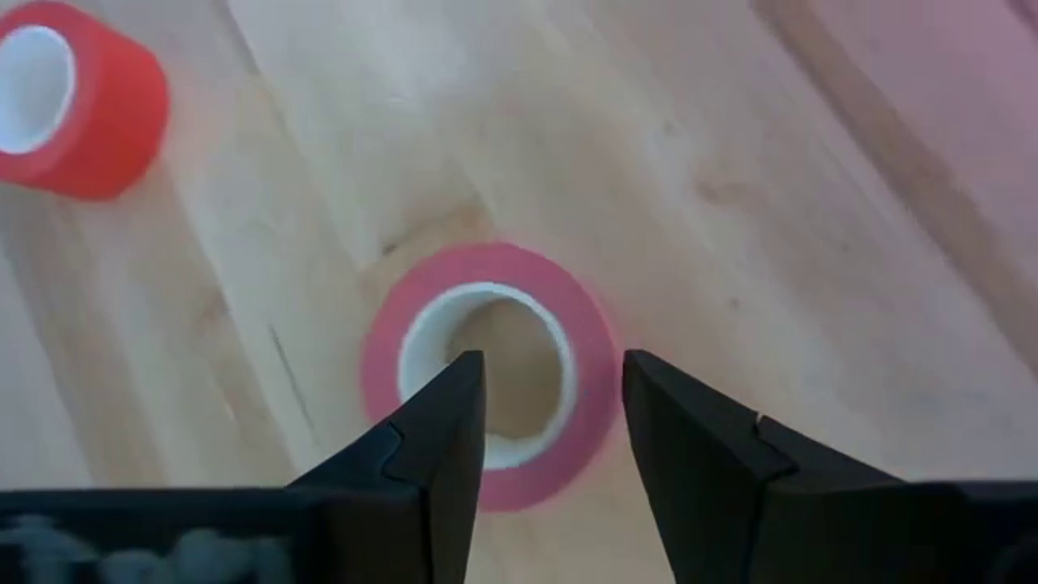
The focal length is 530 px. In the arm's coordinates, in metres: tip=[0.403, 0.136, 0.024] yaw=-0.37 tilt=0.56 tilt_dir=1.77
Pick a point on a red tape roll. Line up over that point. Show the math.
Red tape roll: at (579, 437)
Going straight down, the gripper lands at: (575, 377)
Error right in the image ≈ 0.001 m
Error up in the image ≈ -0.014 m
Image right, in the arm's axes = (cos(yaw), sin(yaw)) = (cos(-0.37), sin(-0.37)) = (0.932, -0.362)
Image up, in the arm's axes = (-sin(yaw), cos(yaw)) = (0.362, 0.932)
Move = error right × image right + error up × image up = 0.001 × (0.932, -0.362) + (-0.014) × (0.362, 0.932) = (-0.004, -0.013) m
Goal = tip + move = (0.403, 0.136) + (-0.004, -0.013) = (0.399, 0.123) m
Length of the move = √((-0.004)² + (-0.013)²) = 0.014 m
Lined up already (within 0.02 m)? 0.014 < 0.02, so yes
